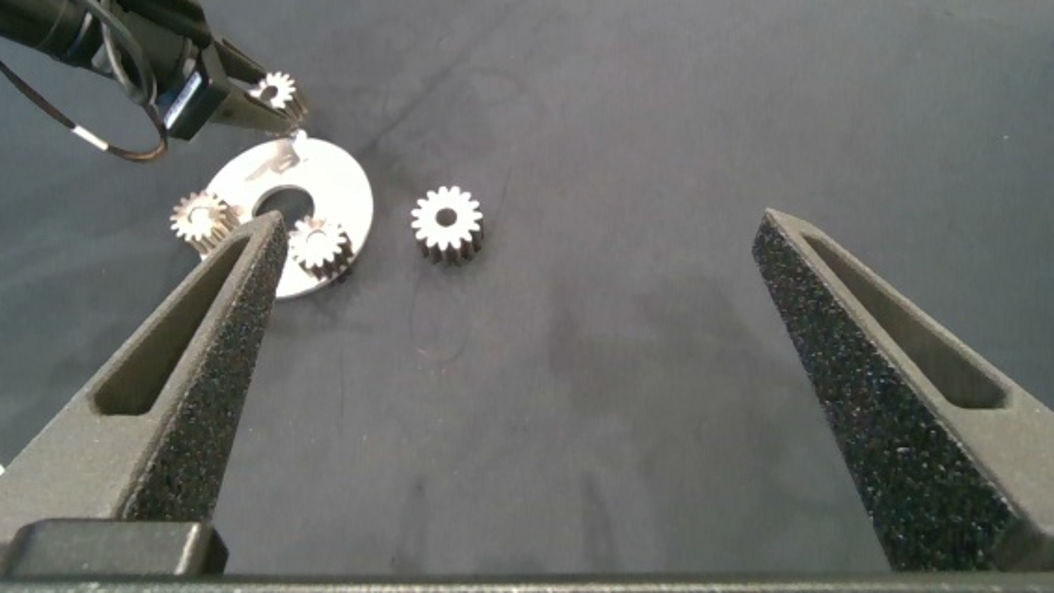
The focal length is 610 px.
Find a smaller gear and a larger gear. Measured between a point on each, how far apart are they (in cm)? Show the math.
Smaller gear: at (318, 239), depth ~ 44.1 cm
Larger gear: at (446, 222), depth ~ 44.1 cm
Difference in the image plane ~ 9.4 cm
Depth difference = 44.1 - 44.1 = 0.0 cm
Total distance = sqrt(difference in the image plane**2 + depth difference**2) = sqrt(9.4**2 + 0.0**2) = 9.4 cm
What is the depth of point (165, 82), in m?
0.365
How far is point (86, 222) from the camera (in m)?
0.494
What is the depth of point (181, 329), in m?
0.092
